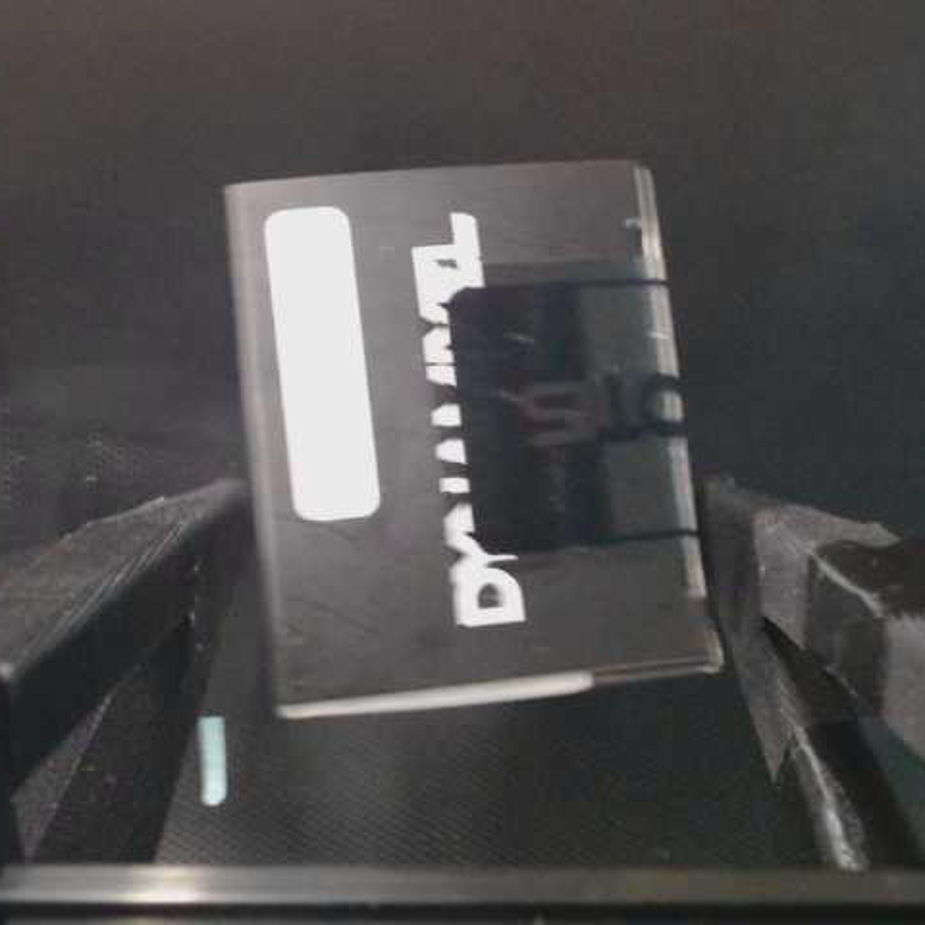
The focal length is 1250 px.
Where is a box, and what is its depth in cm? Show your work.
Position in the image: (461, 384)
Opposite edges: (444, 170), (499, 699)
Span in pixels = √((499 - 444)² + (699 - 170)²) = 532 px
Physical span ≈ 6.0 cm
Distance = focal length × physical span / span in pixels = 1250 × 6.0 / 532 = 14.1 cm
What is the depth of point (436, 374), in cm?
13.9
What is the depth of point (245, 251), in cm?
14.0
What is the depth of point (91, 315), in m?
0.193
